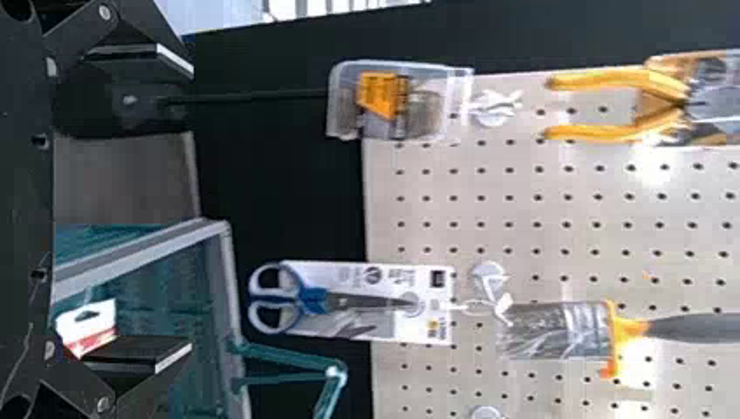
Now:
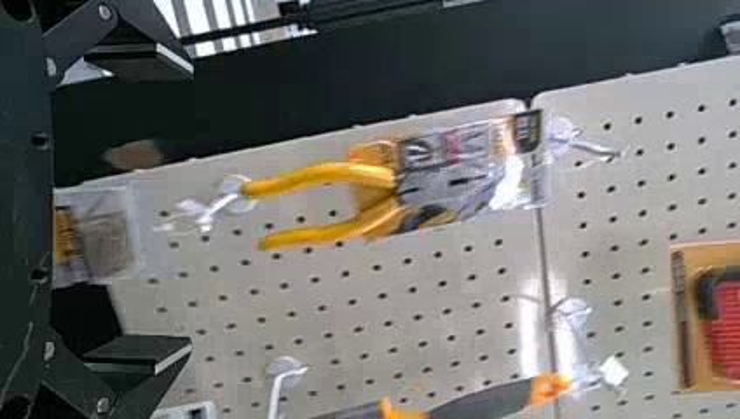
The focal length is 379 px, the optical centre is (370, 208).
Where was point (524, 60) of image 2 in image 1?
out of view
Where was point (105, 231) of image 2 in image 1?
[424, 102]
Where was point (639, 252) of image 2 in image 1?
out of view
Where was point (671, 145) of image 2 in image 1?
out of view
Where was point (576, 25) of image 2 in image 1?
out of view
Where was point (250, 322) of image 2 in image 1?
[471, 223]
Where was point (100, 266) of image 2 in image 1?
[414, 128]
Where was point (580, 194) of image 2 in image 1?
out of view
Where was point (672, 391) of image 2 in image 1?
out of view
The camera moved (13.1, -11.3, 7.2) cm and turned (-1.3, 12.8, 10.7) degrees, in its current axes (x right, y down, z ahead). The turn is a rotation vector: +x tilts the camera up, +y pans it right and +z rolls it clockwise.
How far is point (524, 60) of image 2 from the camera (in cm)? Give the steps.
Same point in image 1: out of view, so can't triangulate
Depth by eye ≈ 33.3 cm
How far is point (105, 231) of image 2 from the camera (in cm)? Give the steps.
Same point in image 1: (424, 102)
Lens distortion: small
With the camera's turn undone = (424, 102) rotated by (1.3, -12.8, -10.7) degrees = (318, 92)
Shift in x = 318 − 105 = 213 px
Pixels from centre = 318 − 370 = -52 px
Depth = (focal length × move right − pixels from centre × move ahead) ÷ shift = (379 × 13.1 − (-52) × 7.2) ÷ 213 = (4964.9 − (-374.4)) ÷ 213 = 5339.3 ÷ 213 = 25.1 cm
